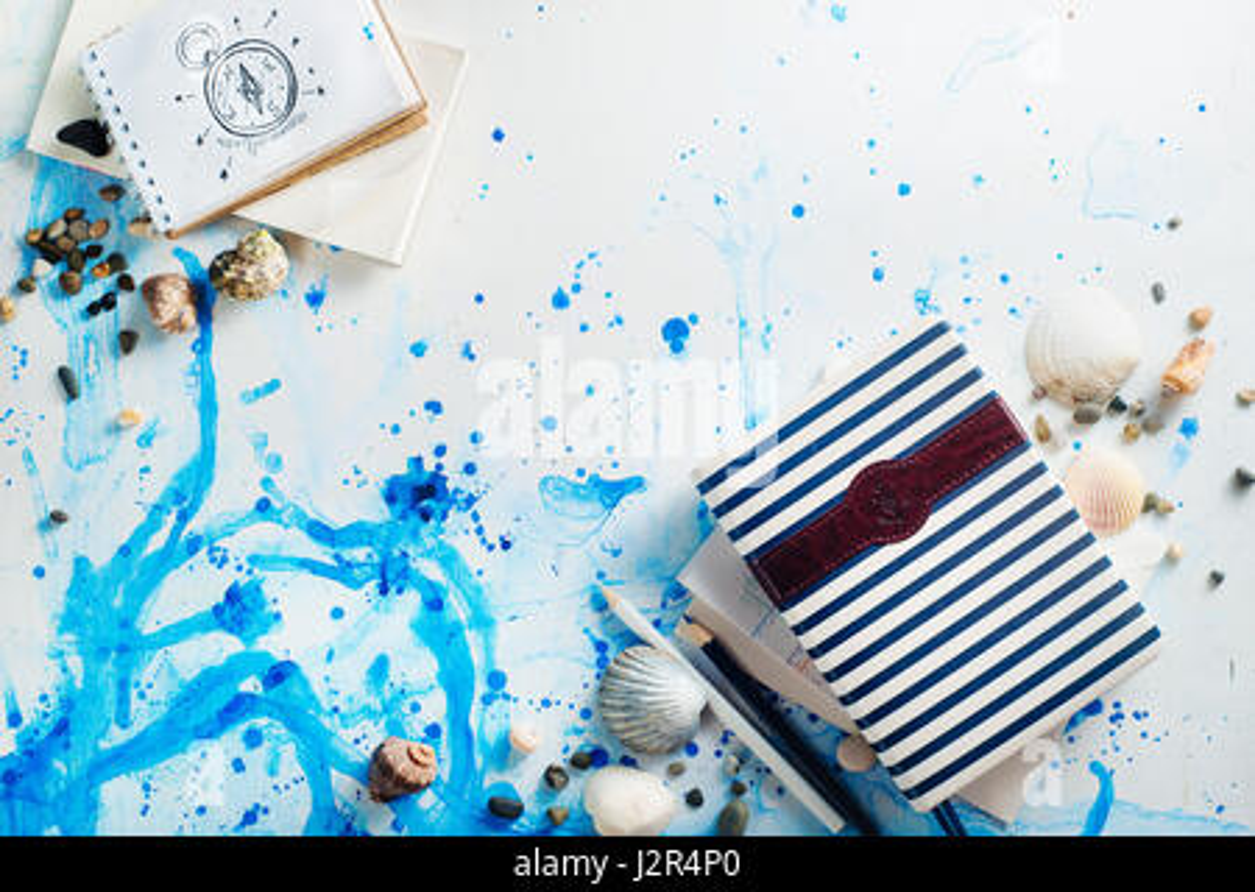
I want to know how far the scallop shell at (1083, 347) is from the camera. roughly 971 millimetres
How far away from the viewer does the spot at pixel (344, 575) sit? roughly 989 millimetres
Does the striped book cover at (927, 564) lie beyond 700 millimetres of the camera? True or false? true
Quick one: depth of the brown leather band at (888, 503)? roughly 923 millimetres
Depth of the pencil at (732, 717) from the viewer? roughly 966 millimetres
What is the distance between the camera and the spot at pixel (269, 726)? roughly 983 millimetres
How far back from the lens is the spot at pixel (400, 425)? roughly 993 millimetres
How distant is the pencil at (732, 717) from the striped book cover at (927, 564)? roughly 132 millimetres
